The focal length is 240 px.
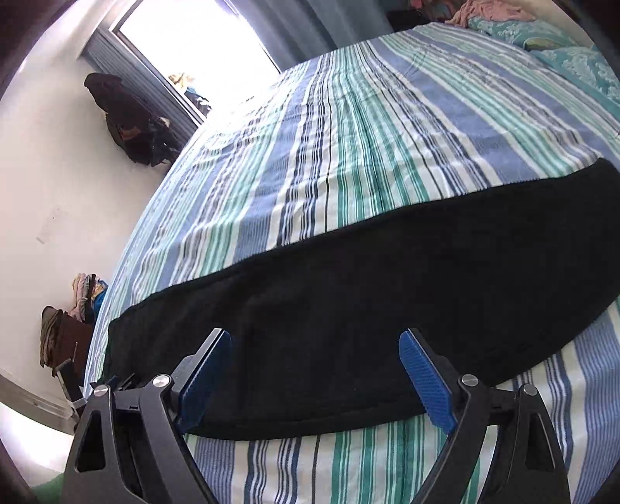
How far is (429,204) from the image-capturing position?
19.6cm

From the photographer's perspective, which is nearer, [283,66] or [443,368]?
[443,368]

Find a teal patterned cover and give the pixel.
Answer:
[561,42]

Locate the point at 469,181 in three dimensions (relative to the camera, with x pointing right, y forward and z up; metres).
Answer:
(0.160, 0.198, 0.089)

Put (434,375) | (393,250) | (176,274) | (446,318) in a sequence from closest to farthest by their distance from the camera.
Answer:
(434,375), (446,318), (393,250), (176,274)

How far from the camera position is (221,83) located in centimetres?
220.4

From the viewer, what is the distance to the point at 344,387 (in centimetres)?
14.9

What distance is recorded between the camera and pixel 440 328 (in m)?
0.141

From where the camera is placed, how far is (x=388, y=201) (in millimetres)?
233

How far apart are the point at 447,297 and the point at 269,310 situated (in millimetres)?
148

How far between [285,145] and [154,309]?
1.227ft

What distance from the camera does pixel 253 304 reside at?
0.725 feet

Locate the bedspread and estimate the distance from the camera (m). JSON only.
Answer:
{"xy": [348, 135], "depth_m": 0.337}

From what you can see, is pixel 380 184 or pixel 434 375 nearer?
pixel 434 375

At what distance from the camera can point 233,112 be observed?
91.9cm

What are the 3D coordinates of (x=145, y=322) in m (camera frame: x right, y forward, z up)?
(-0.277, 0.312, -0.090)

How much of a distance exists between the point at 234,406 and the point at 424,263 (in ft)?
0.650

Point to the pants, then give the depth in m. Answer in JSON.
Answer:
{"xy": [368, 291], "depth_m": 0.176}

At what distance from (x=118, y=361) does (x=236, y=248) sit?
312mm

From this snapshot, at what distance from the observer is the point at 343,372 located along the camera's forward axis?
0.504ft
